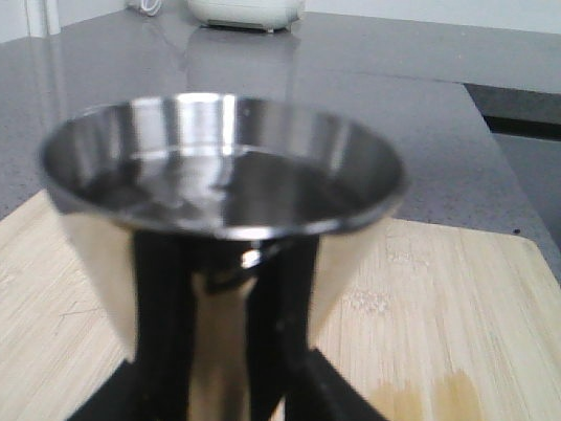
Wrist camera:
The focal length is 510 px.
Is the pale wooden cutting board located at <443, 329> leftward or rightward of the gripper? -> Right
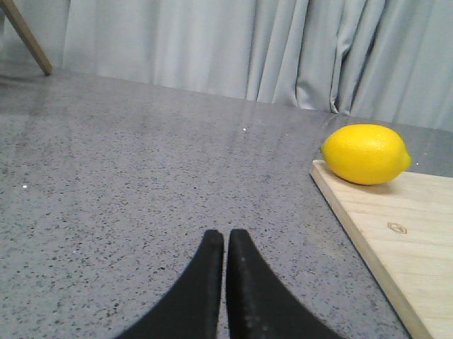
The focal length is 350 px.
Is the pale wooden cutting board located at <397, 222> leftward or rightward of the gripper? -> Right
